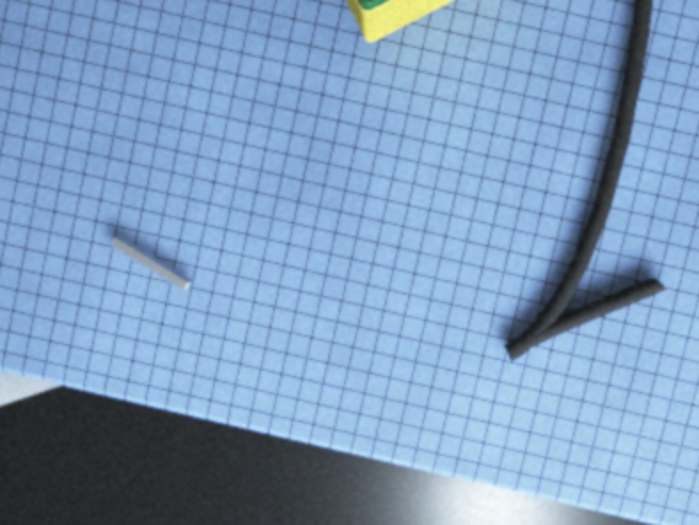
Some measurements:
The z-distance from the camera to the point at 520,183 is 27.7 centimeters.
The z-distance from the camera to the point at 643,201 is 27.5 centimeters.
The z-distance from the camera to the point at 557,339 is 27.6 centimeters.
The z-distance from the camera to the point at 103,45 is 28.7 centimeters.
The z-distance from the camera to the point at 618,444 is 27.4 centimeters.
